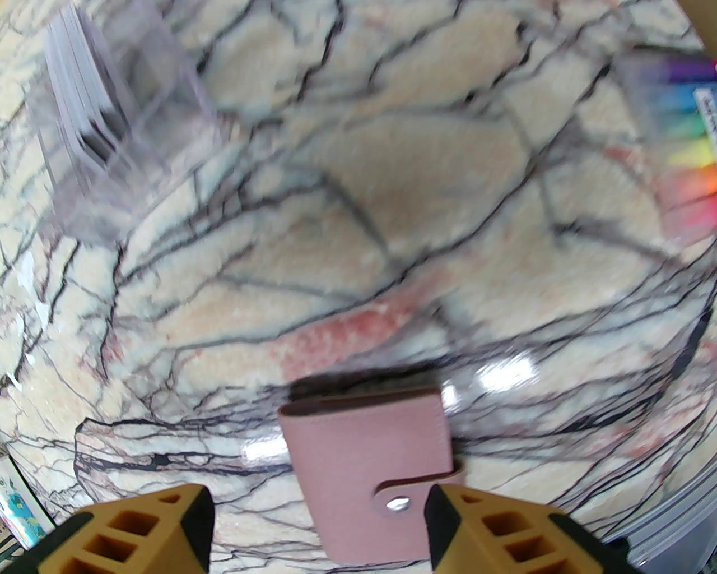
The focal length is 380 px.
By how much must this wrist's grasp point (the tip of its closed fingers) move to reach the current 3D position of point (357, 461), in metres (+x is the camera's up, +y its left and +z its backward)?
(-0.028, -0.013, -0.067)

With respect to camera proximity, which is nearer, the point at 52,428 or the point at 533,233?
the point at 533,233

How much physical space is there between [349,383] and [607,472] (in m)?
0.167

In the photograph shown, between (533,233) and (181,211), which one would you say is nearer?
(533,233)

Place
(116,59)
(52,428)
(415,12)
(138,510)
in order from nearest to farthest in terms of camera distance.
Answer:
(138,510) → (415,12) → (116,59) → (52,428)

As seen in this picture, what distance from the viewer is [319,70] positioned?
14.6cm

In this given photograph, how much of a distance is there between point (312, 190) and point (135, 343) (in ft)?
0.434

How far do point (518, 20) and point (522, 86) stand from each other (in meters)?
0.038

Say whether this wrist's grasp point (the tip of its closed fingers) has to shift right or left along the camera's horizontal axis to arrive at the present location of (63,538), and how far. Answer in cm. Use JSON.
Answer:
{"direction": "left", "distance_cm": 5.3}

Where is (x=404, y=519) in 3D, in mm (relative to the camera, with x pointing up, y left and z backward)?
(-112, -40, -155)

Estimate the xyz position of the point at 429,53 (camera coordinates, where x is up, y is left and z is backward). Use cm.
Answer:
(10.3, -4.6, -13.4)

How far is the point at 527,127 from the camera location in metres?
0.131

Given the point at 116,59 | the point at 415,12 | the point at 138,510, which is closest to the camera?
the point at 138,510

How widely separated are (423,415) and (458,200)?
9.0cm

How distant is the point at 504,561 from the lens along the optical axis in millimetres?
47

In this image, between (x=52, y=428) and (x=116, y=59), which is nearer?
(x=116, y=59)

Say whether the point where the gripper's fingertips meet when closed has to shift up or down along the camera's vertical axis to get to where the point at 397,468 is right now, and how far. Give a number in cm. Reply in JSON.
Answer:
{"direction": "down", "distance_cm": 3.2}

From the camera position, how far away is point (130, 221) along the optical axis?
0.597 feet

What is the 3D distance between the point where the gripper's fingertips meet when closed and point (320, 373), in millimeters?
83

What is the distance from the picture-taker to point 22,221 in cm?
20.8

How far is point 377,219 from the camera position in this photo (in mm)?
154

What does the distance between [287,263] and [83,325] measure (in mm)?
148

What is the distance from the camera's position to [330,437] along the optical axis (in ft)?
0.516

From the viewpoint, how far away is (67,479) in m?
0.256

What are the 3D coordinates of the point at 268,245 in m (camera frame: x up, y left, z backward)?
(0.020, 0.025, -0.166)

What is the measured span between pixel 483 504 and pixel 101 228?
221 millimetres

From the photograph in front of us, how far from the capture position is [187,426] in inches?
7.79
